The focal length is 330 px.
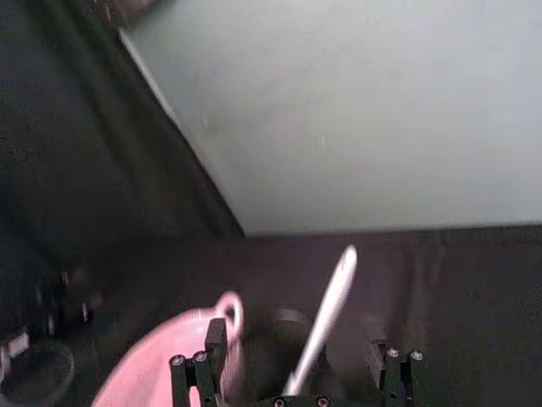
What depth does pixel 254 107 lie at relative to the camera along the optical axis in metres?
0.818

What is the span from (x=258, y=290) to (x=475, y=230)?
1.015 feet

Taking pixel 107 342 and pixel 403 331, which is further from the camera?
pixel 107 342

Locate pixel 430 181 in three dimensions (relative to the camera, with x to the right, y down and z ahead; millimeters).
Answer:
(350, -48, 727)

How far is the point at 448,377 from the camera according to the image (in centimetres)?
29.4

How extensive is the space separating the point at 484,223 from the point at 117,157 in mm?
920

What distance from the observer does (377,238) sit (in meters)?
0.488

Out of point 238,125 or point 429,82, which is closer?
point 429,82

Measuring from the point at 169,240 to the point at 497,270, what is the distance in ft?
2.125

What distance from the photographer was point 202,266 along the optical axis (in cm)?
64.5

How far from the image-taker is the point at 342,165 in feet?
2.643

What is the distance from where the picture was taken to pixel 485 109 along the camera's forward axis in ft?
1.940

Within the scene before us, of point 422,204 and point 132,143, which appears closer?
point 422,204

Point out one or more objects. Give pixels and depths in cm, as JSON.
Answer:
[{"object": "spoon handle", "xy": [329, 313], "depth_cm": 19.8}]

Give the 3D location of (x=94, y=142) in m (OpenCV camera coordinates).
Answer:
(-0.460, -0.159, 0.864)

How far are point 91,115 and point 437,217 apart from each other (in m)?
0.890

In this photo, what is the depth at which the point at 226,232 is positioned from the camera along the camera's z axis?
1.078 metres

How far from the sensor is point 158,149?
952mm
